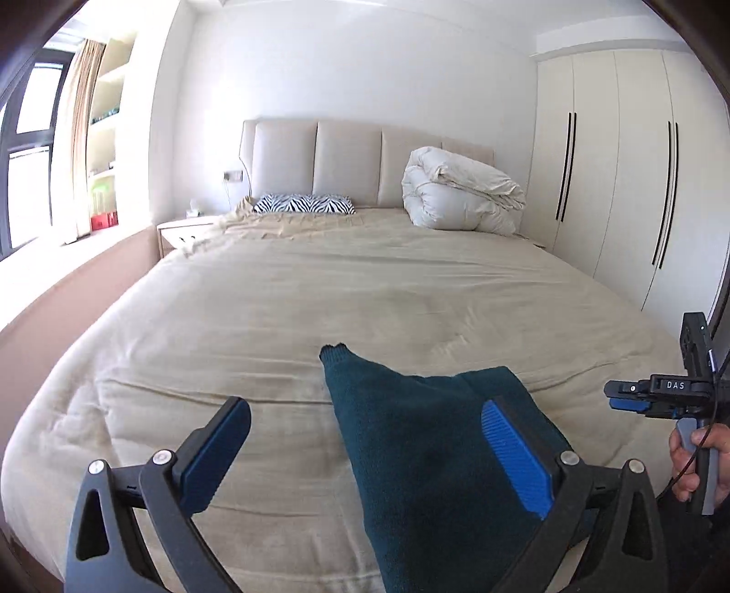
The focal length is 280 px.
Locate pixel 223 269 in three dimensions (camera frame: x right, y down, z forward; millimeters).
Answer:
(-387, -125, 679)

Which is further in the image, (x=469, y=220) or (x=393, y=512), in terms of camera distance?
(x=469, y=220)

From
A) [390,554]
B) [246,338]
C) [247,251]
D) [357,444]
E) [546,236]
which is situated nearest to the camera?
[390,554]

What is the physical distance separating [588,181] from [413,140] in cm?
134.9

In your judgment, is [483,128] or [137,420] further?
[483,128]

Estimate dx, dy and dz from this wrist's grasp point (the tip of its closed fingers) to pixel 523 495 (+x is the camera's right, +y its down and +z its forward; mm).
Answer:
(48, 20, -68)

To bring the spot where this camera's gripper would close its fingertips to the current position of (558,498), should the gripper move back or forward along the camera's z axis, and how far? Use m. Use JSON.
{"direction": "back", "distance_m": 0.085}

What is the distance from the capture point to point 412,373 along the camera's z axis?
0.402 meters

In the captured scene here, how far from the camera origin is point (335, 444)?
28.5 cm

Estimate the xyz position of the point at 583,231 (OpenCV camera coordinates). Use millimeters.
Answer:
(1602, -617, 1538)

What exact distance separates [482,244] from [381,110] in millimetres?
1275

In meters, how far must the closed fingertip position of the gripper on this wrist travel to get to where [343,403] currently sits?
0.157

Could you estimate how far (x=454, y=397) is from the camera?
29.9cm

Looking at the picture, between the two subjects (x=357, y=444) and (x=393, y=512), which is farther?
(x=357, y=444)

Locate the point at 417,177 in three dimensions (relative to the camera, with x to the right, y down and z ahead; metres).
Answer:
(0.292, -0.791, 1.446)

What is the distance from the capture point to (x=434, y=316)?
1.855 feet

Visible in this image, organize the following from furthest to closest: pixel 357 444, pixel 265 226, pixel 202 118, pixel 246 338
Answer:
pixel 202 118 > pixel 265 226 > pixel 246 338 > pixel 357 444

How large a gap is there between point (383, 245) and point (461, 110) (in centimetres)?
162.3

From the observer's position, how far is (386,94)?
1.533m

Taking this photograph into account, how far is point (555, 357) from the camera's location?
459 mm

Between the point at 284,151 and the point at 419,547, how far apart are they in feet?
6.829

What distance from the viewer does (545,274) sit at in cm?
92.3

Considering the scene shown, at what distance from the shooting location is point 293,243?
0.917 meters

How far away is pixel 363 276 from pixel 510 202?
114.3 centimetres

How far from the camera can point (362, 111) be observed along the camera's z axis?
1.585 meters

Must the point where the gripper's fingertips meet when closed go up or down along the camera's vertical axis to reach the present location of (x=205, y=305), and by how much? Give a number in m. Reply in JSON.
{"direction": "up", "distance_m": 0.054}

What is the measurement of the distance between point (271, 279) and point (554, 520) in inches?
26.66
